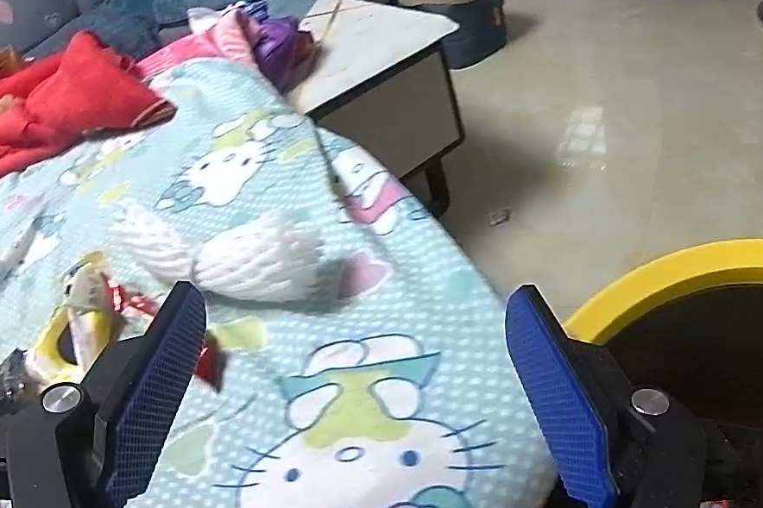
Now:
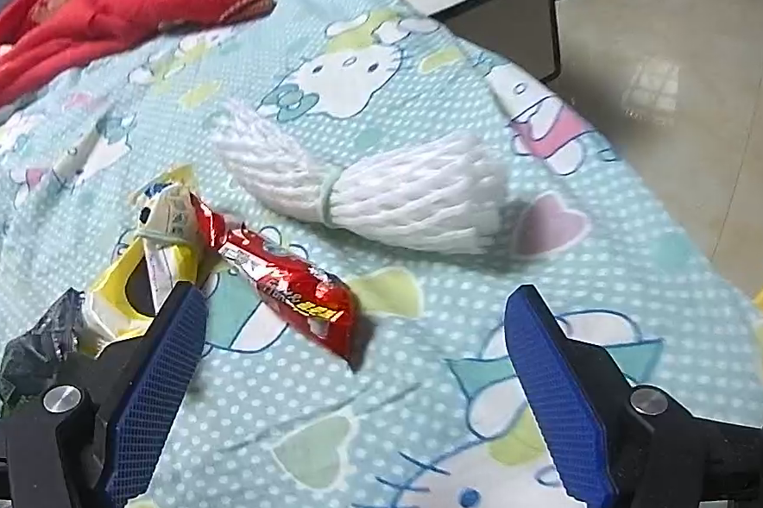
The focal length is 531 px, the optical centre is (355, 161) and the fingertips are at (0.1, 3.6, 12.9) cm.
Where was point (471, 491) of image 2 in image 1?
[294, 469]
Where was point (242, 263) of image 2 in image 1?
[137, 320]
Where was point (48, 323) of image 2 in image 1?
[1, 374]
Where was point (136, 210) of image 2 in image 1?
[63, 288]
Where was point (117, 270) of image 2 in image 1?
[50, 332]
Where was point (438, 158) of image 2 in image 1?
[260, 230]
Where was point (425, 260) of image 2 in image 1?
[269, 308]
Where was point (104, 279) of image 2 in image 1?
[40, 339]
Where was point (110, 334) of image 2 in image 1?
[46, 379]
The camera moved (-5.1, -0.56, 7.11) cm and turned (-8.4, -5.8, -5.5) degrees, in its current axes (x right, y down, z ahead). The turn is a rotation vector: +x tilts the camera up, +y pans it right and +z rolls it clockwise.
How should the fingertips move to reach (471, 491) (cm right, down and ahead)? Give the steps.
In image 1: (294, 469)
Lens distortion: too large to triangulate
Depth ~ 13.4 cm
Right of the camera ~ 3.5 cm
Down from the camera ~ 9.9 cm
Offset = (right, down, depth) - fingertips = (3.5, 9.9, 13.4) - (0.1, 3.6, 12.9) = (3.4, 6.3, 0.5) cm
Is that point where the fingertips would close? no
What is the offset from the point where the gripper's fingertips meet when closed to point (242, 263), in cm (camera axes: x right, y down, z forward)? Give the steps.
In image 1: (137, 320)
Lens distortion: too large to triangulate
Depth ~ 21.4 cm
Right of the camera ~ -4.7 cm
Down from the camera ~ 4.2 cm
Offset = (right, down, depth) - fingertips = (-4.7, 4.2, 21.4) - (0.1, 3.6, 12.9) = (-4.8, 0.6, 8.5) cm
Is that point where the fingertips would close? no
